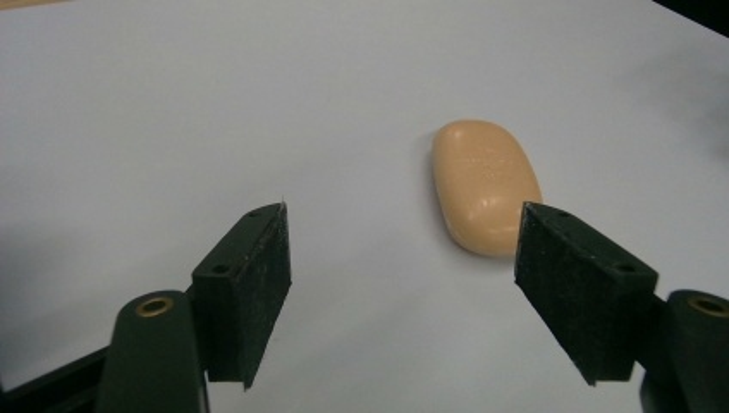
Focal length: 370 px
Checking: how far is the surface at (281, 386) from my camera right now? 15.6 cm
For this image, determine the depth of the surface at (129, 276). 17.5 cm
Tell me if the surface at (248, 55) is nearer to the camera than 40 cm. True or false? true
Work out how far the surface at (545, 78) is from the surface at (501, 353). 23.5 cm
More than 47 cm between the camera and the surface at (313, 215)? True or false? false
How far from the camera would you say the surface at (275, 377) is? 15.7 cm
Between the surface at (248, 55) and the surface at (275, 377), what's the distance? 22.9 cm
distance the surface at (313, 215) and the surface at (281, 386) 8.6 cm
